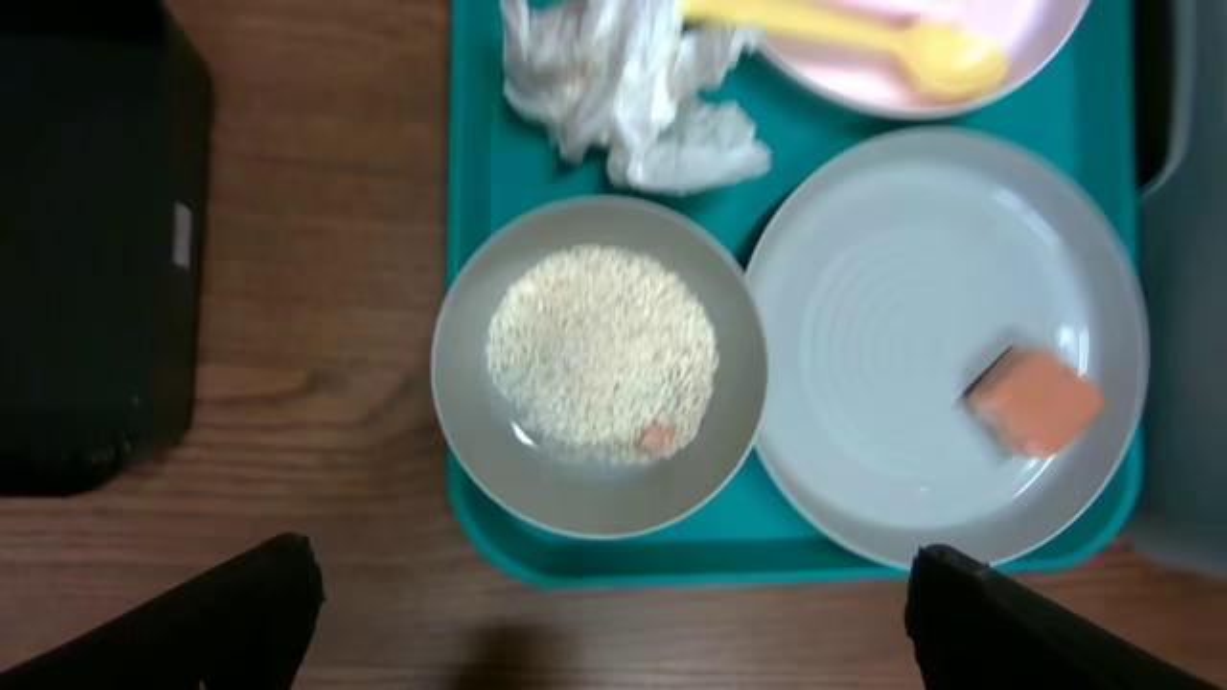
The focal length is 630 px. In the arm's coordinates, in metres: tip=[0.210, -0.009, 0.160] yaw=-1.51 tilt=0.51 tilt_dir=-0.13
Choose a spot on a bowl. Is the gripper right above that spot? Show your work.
Bowl: pixel (585, 499)
Spot straight below the gripper: (570, 444)
Error right in the picture: about 0.005 m
Error up in the picture: about -0.018 m
Picture right, in the arm's axes = (cos(yaw), sin(yaw)) = (cos(-1.51), sin(-1.51)) = (0.061, -0.998)
Picture up, in the arm's axes = (-sin(yaw), cos(yaw)) = (0.998, 0.061)
Move = error right * picture right + error up * picture up = 0.005 * (0.061, -0.998) + (-0.018) * (0.998, 0.061) = (-0.018, -0.006) m
Target = tip + move = (0.210, -0.009) + (-0.018, -0.006) = (0.192, -0.015) m
Distance to move = sqrt((-0.018)^2 + (-0.006)^2) = 0.019 m
Lined up (within 0.02 m)? 0.019 < 0.02, so yes
